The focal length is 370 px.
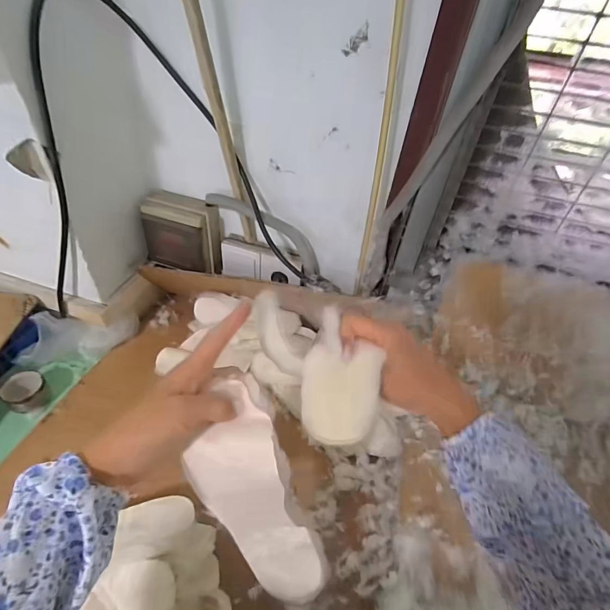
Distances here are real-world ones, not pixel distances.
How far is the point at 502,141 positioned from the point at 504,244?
0.16 meters

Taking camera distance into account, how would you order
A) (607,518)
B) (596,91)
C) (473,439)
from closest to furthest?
1. (473,439)
2. (596,91)
3. (607,518)

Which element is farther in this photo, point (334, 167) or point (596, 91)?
point (334, 167)

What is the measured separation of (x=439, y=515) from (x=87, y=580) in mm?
419

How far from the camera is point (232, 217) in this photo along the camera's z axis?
0.77 meters

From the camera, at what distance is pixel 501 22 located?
16.34 inches

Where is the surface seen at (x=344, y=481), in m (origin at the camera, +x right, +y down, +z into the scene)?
(0.059, 0.267, 0.556)

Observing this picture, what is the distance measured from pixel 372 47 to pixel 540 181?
0.30m

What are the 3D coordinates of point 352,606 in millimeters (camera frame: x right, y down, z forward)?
(59, 375, 459)

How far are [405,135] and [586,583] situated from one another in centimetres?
54.0

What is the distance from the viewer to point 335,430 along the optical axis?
290mm

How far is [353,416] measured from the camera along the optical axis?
29.3 cm

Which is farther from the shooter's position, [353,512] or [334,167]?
[334,167]

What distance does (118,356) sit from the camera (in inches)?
28.56

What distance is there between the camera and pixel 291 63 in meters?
0.54

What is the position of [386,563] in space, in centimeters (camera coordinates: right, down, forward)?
(10.3, 32.7, 46.6)

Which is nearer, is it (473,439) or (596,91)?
(473,439)

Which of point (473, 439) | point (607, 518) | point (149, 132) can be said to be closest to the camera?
point (473, 439)

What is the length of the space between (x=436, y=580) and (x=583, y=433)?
0.36 m

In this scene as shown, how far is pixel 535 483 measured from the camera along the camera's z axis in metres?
0.28

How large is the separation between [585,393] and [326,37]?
0.68 meters

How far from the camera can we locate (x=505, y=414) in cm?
61.0

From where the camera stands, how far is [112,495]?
24.0cm
